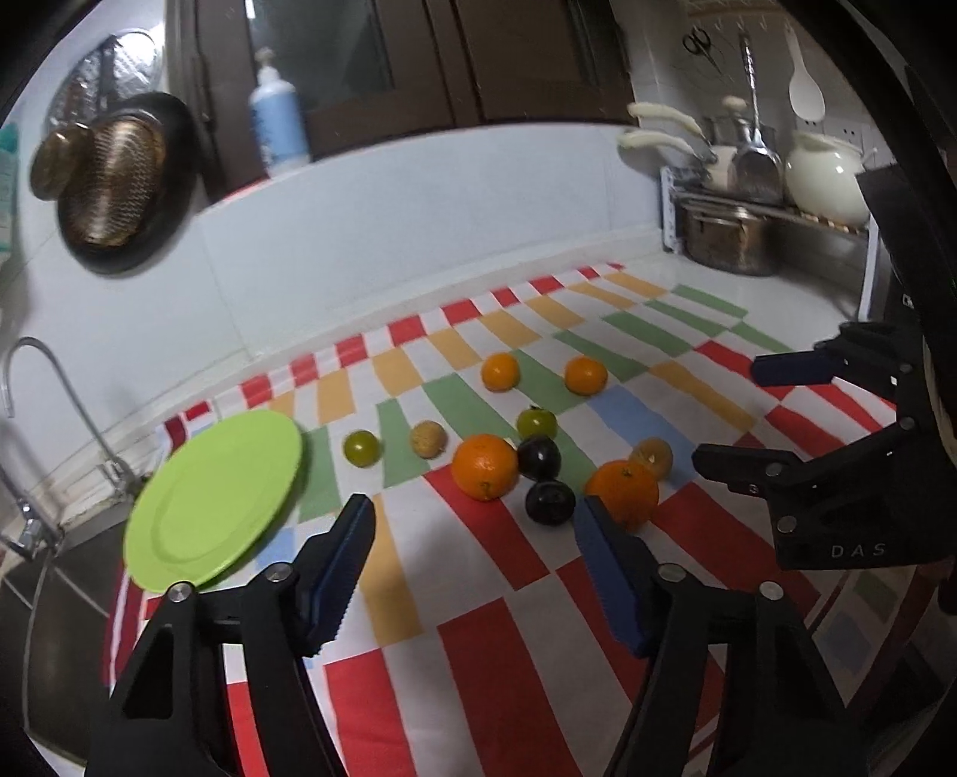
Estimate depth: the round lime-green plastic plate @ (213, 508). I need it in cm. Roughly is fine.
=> About 25 centimetres.
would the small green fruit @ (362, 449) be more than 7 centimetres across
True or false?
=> False.
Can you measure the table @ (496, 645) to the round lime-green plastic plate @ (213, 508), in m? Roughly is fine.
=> About 0.26 metres.
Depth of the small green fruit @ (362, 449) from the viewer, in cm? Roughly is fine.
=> About 26 centimetres.
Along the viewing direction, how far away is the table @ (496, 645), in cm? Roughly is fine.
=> About 15 centimetres.
